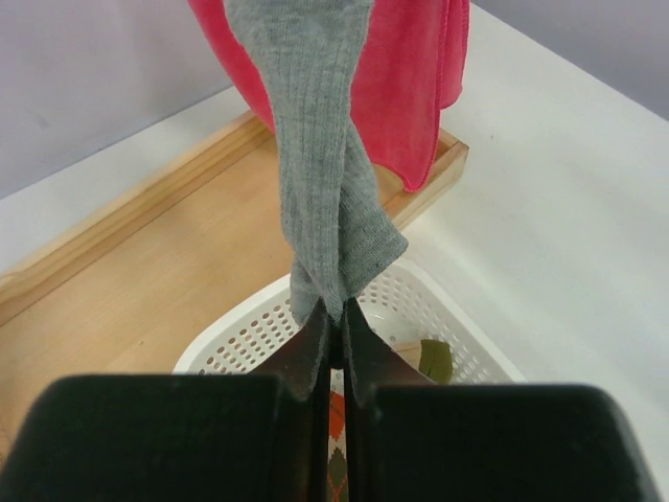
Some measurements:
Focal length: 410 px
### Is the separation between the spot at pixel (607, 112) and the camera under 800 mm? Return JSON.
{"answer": true}

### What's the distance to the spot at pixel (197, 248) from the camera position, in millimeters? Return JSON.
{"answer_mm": 468}

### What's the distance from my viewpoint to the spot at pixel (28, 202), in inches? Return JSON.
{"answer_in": 20.7}

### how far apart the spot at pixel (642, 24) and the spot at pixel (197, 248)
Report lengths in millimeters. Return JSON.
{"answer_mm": 646}

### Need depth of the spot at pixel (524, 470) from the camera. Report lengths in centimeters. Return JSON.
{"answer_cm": 3.0}

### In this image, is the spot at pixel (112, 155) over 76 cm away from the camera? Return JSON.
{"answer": false}

